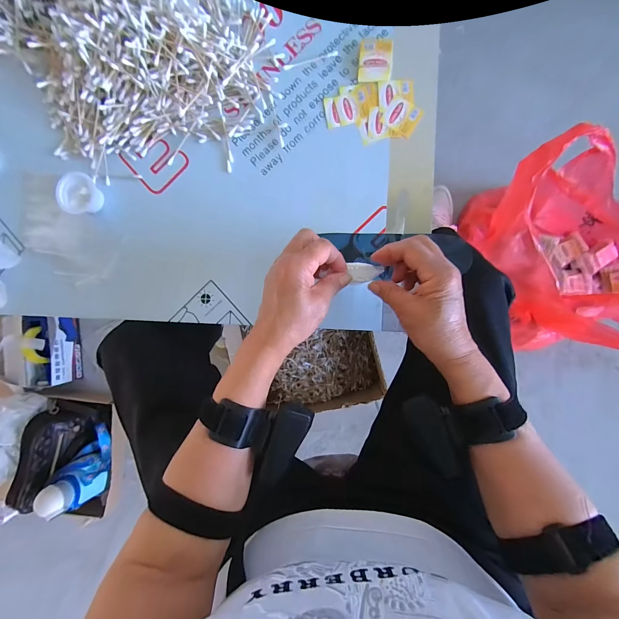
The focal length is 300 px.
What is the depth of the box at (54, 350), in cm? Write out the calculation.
Endpoints: (51, 317), (51, 387)
Physical span ~ 19.9 cm
Span in pixels = 387 - 317 = 70 px
Depth = focal length * physical span / span in pixels = 300 * 19.9 / 70 = 85.3 cm
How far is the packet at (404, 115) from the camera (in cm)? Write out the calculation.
Endpoints: (410, 101), (390, 137)
Physical span ~ 5.2 cm
Span in pixels = sqrt((410 - 390)**2 + (137 - 101)**2) = 41 px
Depth = focal length * physical span / span in pixels = 300 * 5.2 / 41 = 38.0 cm
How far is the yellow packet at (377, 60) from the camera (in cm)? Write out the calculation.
Endpoints: (375, 38), (375, 82)
Physical span ~ 5.6 cm
Span in pixels = 82 - 38 = 44 px
Depth = focal length * physical span / span in pixels = 300 * 5.6 / 44 = 38.2 cm
